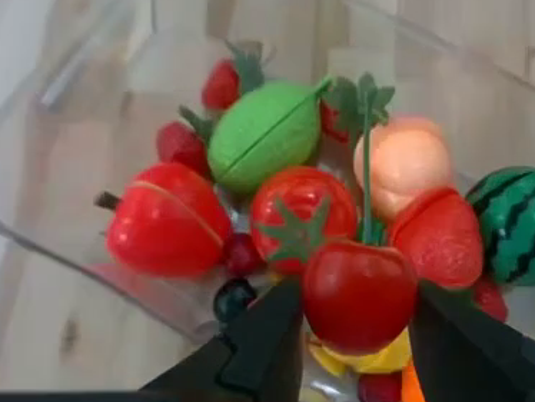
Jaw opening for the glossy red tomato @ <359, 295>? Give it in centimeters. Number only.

2.3

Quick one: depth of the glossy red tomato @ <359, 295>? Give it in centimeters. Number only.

9.2

